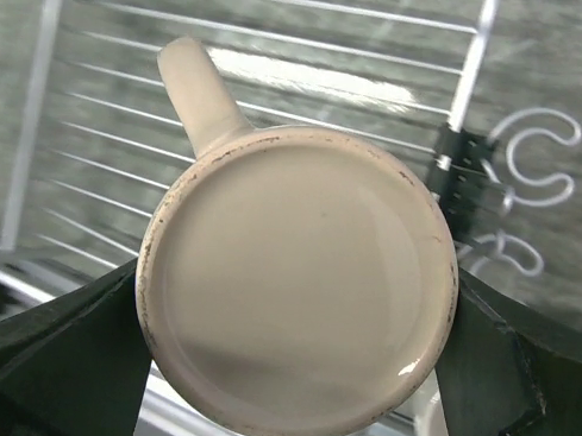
Input: Give me the range from the camera to the surface at (82, 290).
[a] 16.1 cm [b] 23.5 cm [c] 11.1 cm [d] 7.6 cm
Output: c
Input: Give me the range from the camera to the surface at (570, 430).
[a] 3.7 cm [b] 6.3 cm
Output: b
Input: Give me the range from the camera to the surface at (250, 299).
[a] 30.2 cm [b] 50.9 cm [c] 17.9 cm [d] 10.6 cm
Output: d
Input: Give me the range from the camera to the surface at (208, 381).
[a] 7.3 cm [b] 15.8 cm [c] 10.8 cm [d] 23.1 cm
Output: c
Input: Give me the range from the camera to the surface at (269, 52).
[a] 11.8 cm [b] 17.0 cm [c] 34.9 cm [d] 24.3 cm
Output: c
Input: Give me the range from the camera to the surface at (248, 202).
[a] 1.0 cm [b] 10.3 cm [c] 2.2 cm [d] 4.7 cm
Output: b
